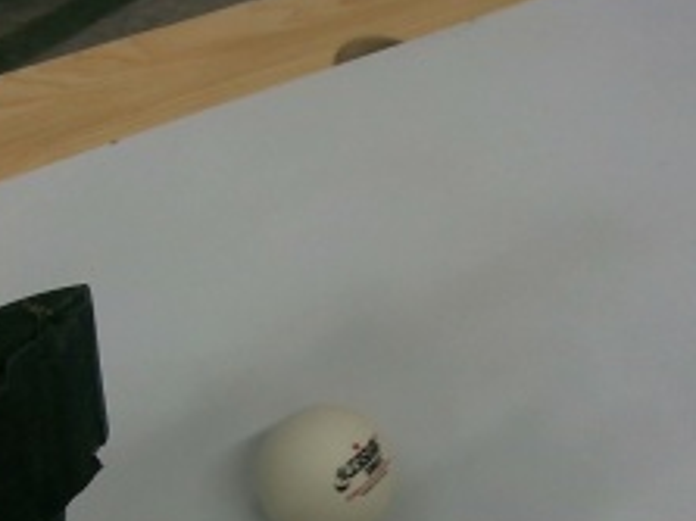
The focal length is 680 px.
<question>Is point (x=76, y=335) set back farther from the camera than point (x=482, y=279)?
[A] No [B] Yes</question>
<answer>A</answer>
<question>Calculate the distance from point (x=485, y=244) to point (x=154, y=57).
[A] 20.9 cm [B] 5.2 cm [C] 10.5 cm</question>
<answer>A</answer>
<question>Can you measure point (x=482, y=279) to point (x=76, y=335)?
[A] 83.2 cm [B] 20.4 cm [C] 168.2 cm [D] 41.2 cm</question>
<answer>B</answer>
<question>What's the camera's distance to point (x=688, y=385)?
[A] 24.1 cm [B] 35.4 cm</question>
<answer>A</answer>
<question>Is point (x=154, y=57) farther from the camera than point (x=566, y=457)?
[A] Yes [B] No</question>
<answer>A</answer>
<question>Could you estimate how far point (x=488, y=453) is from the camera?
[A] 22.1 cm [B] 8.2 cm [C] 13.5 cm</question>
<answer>A</answer>
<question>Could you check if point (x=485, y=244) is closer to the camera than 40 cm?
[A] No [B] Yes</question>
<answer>B</answer>
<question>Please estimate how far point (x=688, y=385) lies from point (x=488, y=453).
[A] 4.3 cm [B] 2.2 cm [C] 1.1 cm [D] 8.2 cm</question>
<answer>D</answer>
